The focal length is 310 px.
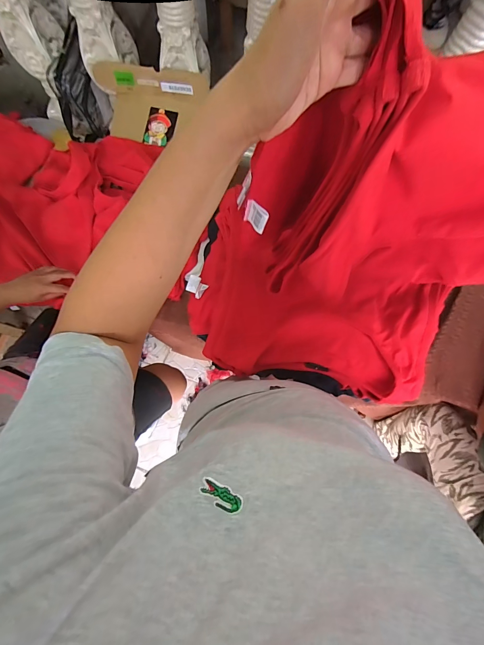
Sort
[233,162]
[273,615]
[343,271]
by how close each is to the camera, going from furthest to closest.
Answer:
1. [343,271]
2. [233,162]
3. [273,615]

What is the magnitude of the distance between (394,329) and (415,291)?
0.09 m

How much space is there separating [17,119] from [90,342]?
106.9 centimetres

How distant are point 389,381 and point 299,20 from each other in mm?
509

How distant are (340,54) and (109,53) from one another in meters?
0.83

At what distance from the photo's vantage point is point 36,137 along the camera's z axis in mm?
919

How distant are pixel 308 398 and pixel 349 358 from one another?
18.5 centimetres

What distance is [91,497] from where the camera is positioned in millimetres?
183

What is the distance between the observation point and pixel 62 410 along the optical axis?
0.675 feet

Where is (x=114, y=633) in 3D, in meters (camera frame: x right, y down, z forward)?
(-0.058, 0.141, 0.140)

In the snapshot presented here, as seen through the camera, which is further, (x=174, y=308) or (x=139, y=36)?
(x=139, y=36)

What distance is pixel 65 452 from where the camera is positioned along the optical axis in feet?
0.62

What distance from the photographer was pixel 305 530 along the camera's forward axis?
8.59 inches

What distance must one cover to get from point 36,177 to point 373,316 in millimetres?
940

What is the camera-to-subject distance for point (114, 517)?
18.3 cm

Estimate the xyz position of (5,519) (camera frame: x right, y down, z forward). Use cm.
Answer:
(-12.0, 10.0, 15.6)

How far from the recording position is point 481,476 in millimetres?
844

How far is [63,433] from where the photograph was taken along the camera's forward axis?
7.73 inches

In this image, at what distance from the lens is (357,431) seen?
1.242ft

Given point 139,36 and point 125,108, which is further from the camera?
point 139,36

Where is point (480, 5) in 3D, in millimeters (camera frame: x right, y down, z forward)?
(425, -566, 550)

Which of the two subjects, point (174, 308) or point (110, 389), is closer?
point (110, 389)

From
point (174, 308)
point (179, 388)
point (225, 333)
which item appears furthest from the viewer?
point (179, 388)
